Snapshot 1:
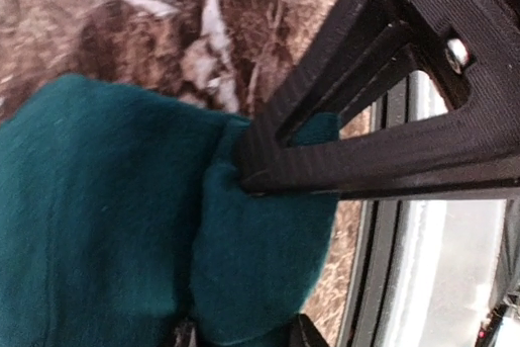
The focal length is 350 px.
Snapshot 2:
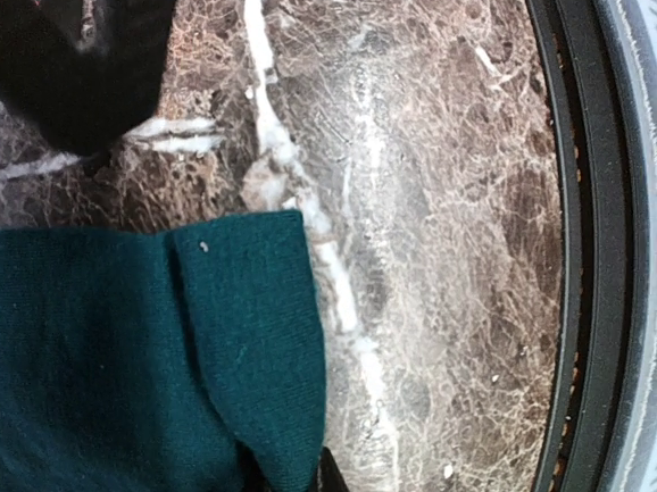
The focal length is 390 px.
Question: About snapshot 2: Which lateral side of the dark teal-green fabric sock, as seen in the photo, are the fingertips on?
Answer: right

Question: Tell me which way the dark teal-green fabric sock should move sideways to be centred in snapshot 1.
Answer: right

